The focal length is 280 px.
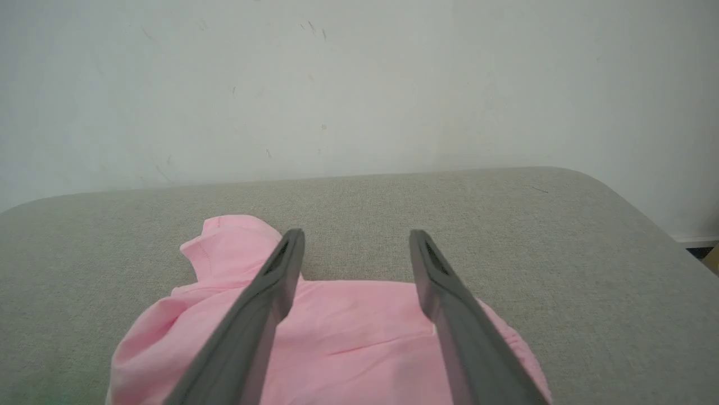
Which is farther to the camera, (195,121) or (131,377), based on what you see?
(195,121)

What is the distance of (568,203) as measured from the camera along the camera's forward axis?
1.131 ft

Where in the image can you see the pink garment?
[349,337]

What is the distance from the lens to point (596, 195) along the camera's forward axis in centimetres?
36.2

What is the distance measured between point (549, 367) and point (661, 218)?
71.7 centimetres

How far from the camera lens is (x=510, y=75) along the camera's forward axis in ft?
1.479

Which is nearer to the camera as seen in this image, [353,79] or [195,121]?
[353,79]

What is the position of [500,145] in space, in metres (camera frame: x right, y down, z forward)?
(0.274, -0.108, 0.528)

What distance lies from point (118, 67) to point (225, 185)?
0.998ft

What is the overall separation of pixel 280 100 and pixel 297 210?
249mm

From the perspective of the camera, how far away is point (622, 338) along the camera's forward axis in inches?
7.72

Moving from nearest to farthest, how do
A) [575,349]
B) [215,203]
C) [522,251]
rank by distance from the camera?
1. [575,349]
2. [522,251]
3. [215,203]

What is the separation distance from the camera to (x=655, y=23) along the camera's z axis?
384 millimetres

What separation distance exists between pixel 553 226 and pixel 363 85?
1.162 feet

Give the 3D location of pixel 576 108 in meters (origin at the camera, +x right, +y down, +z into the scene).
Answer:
(0.386, -0.164, 0.476)

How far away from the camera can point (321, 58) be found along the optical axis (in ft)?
1.490

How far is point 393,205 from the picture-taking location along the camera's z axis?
358mm

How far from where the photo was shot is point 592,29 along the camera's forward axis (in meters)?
0.401
